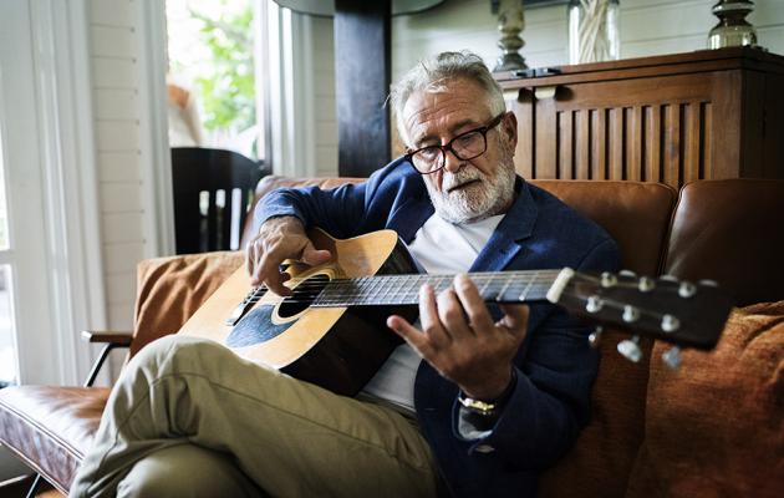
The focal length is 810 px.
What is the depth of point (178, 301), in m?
2.203
